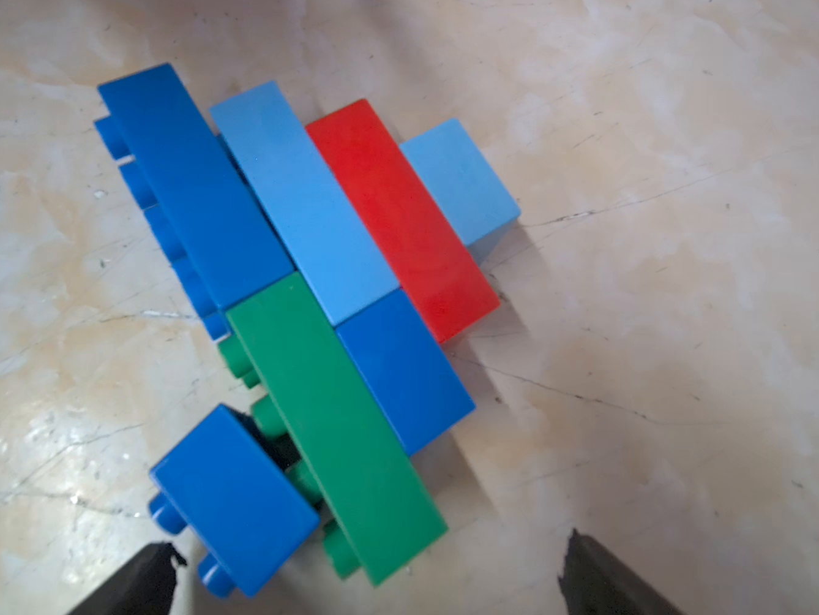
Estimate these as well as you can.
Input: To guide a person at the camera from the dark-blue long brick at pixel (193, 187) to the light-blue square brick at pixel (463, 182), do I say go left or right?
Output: right
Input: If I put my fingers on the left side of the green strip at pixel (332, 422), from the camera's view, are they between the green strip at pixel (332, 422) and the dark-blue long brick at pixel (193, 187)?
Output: yes
